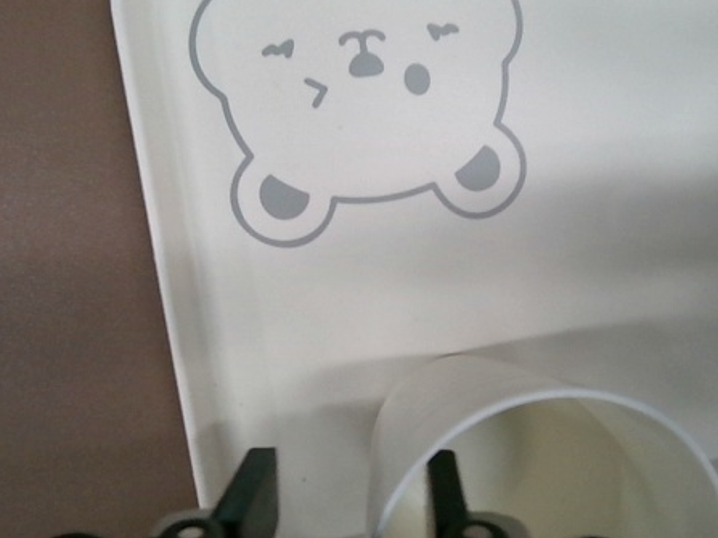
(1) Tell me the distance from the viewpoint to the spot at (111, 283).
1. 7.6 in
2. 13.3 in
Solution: 1
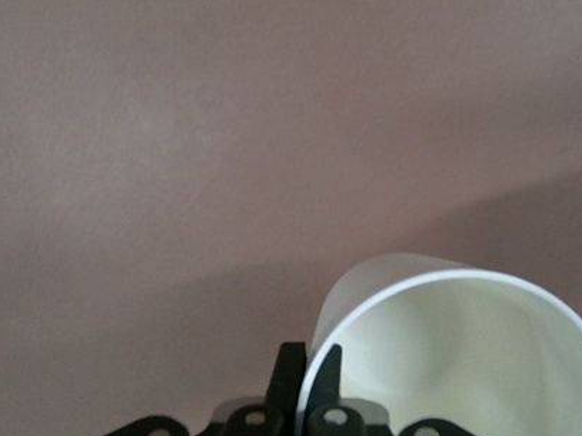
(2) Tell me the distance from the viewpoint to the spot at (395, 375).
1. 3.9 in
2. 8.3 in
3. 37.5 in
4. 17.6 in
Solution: 2
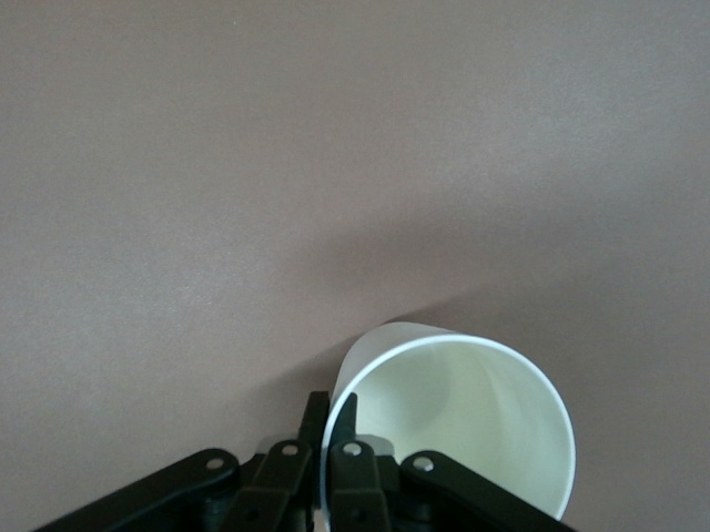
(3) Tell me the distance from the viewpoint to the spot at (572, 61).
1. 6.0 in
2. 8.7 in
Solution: 2
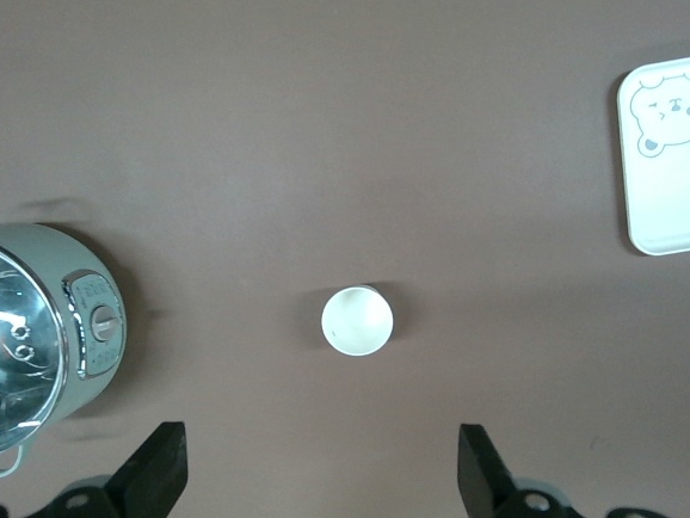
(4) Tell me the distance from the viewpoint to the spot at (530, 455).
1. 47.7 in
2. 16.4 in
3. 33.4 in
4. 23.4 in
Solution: 4
